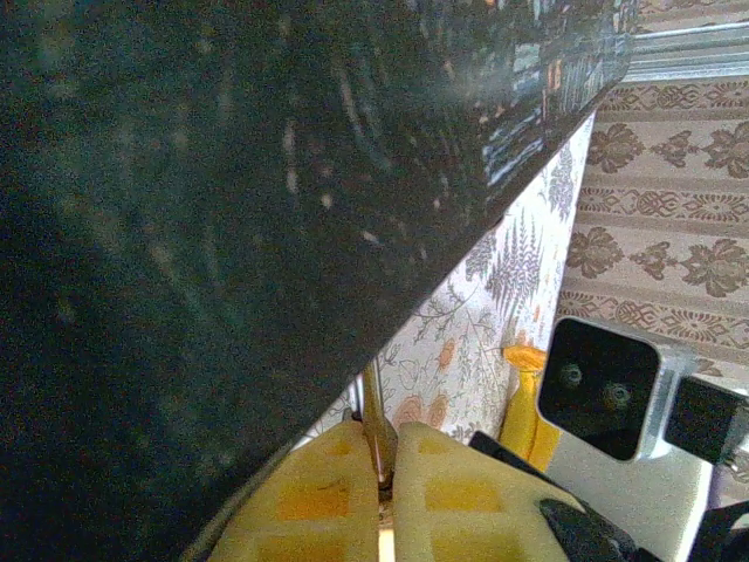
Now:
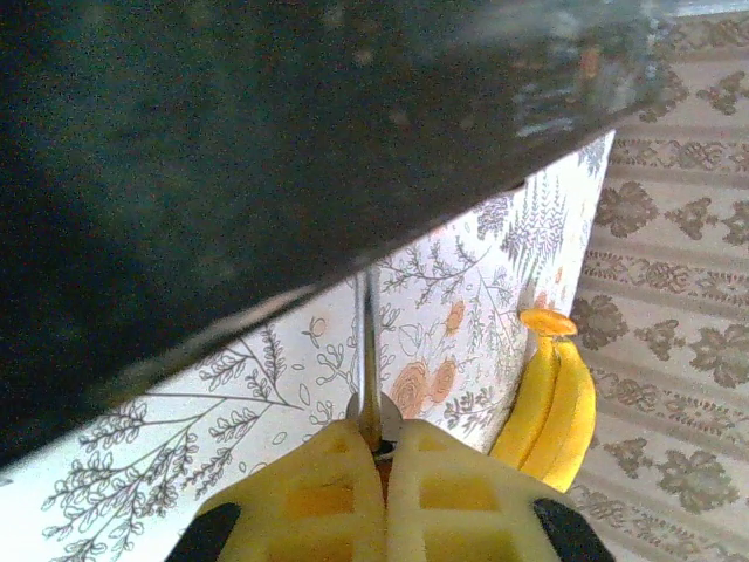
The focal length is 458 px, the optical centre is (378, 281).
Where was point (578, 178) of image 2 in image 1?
[551, 224]
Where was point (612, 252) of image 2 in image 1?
[584, 292]
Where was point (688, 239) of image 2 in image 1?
[652, 279]
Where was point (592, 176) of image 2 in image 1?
[563, 221]
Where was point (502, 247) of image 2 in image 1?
[487, 288]
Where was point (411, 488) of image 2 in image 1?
on the gripper
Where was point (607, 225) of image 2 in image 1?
[578, 267]
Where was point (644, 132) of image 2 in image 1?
[606, 182]
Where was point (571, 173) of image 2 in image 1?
[545, 219]
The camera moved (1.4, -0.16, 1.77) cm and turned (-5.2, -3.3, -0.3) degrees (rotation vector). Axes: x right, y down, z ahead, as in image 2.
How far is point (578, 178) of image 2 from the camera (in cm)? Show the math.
Same point in image 1: (551, 224)
Lens distortion: small
With the camera's turn undone = (551, 224) rotated by (5.2, 3.3, 0.3) degrees = (585, 180)
Parallax in x = 585 - 578 = 7 px, too small to triangulate
Depth ≈ 42.4 cm
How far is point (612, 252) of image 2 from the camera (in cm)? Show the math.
Same point in image 1: (584, 292)
Lens distortion: small
With the camera's turn undone = (584, 292) rotated by (5.2, 3.3, 0.3) degrees = (617, 251)
Parallax in x = 617 - 612 = 5 px, too small to triangulate
Depth ≈ 55.4 cm
